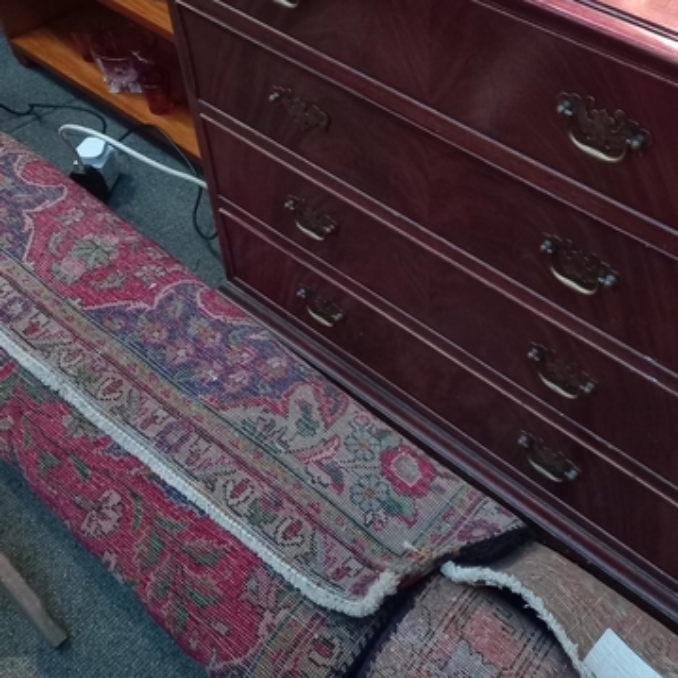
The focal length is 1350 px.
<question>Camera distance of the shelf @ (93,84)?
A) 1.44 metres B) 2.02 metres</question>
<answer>B) 2.02 metres</answer>
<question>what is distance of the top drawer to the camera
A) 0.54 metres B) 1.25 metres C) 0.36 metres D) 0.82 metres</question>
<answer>B) 1.25 metres</answer>
